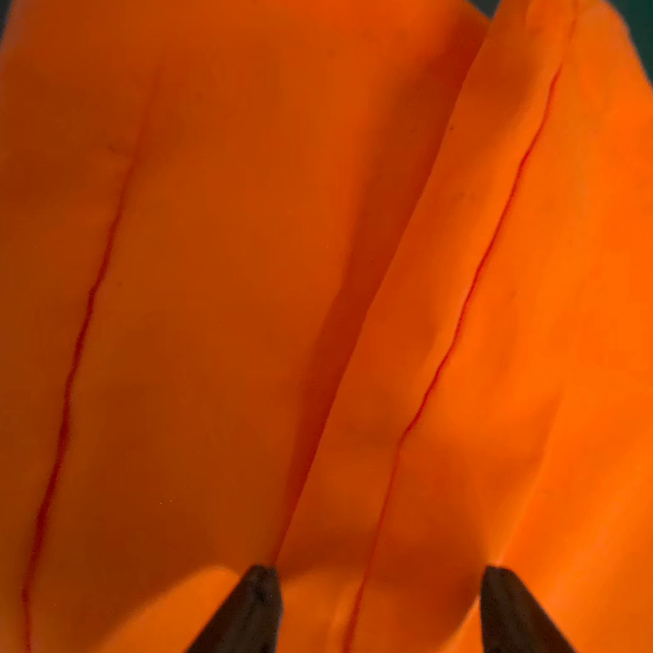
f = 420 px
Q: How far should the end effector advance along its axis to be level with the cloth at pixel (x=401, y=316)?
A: 0.034 meters
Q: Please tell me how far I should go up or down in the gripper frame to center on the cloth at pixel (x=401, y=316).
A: 0.050 meters up
